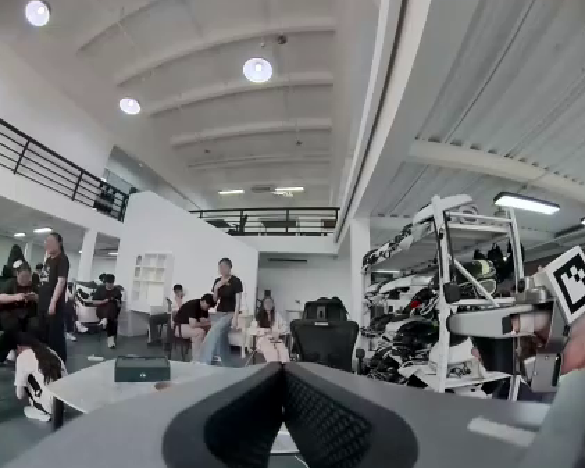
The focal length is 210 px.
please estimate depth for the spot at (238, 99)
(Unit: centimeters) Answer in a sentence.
Along the camera's viewing axis, the spot at (238, 99) is 546.1 centimeters out.
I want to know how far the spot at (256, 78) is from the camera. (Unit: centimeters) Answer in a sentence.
The spot at (256, 78) sits 352.7 centimeters from the camera.
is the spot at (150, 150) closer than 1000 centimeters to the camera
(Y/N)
Y.
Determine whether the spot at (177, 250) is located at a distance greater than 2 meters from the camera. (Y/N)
Y.
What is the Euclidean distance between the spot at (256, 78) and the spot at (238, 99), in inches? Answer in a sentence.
In the real scene, the spot at (256, 78) and the spot at (238, 99) are separated by 90.9 inches, point to point.
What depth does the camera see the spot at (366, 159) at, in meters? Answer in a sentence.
In this image, the depth of the spot at (366, 159) is roughly 2.302 meters.
